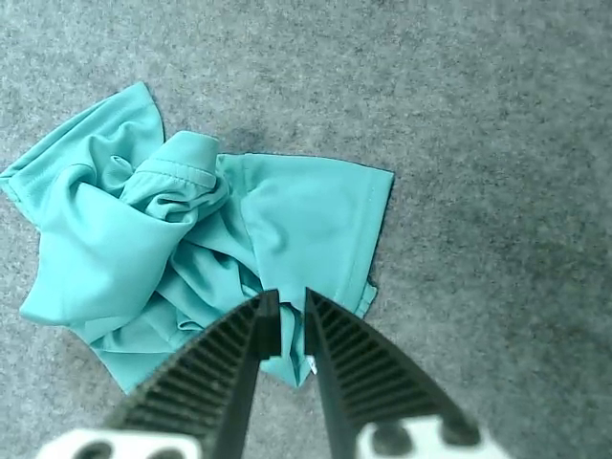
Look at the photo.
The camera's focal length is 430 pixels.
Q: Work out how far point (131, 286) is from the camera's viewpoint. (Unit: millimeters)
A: roughly 236 mm
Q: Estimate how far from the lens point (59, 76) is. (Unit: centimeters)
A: roughly 31.5 cm
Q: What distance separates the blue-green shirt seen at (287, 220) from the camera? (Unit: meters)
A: roughly 0.276 m
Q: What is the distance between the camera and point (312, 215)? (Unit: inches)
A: roughly 11.0 in
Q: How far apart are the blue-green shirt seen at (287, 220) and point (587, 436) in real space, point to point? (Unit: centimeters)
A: roughly 22.6 cm
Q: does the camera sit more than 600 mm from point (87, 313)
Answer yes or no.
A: no
